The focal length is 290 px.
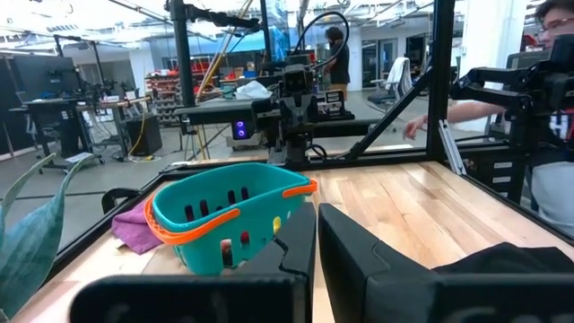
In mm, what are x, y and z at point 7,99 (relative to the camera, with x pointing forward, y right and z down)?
(3301, -3234, -749)

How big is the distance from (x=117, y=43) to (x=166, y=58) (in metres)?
0.721

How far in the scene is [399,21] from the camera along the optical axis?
13.699 ft

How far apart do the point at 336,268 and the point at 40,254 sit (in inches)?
7.29

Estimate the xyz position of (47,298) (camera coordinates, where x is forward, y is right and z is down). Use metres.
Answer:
(0.364, -0.307, 0.170)

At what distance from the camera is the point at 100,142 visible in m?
3.560

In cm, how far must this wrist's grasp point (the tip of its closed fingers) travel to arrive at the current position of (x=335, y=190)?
50.2

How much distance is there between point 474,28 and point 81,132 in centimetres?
479.9

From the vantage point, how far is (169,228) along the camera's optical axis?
0.346m

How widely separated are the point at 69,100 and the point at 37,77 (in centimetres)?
35.6

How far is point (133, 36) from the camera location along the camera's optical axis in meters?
4.312

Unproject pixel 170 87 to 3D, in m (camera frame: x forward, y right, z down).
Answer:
(4.106, -1.684, -1.093)

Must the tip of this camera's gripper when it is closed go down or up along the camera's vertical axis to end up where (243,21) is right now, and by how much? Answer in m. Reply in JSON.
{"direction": "up", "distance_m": 0.596}

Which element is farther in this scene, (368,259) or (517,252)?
(517,252)

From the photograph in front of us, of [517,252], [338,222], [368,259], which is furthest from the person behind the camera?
[517,252]

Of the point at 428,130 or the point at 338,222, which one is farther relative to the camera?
the point at 428,130

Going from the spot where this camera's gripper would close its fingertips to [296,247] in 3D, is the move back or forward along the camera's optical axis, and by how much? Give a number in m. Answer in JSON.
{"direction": "back", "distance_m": 0.039}

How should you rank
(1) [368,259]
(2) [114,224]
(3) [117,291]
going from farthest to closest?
(2) [114,224] → (1) [368,259] → (3) [117,291]

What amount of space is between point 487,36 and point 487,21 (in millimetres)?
162

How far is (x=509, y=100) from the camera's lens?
638 mm

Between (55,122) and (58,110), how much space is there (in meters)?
0.139

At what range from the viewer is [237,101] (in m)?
1.121

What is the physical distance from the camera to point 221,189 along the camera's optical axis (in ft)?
1.800

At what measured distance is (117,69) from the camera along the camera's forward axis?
4.298 m

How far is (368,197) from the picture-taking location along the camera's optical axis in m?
0.566

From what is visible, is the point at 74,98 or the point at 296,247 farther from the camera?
the point at 74,98

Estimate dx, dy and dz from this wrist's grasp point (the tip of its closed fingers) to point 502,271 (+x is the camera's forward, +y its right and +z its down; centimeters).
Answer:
(18.6, 20.9, 9.1)
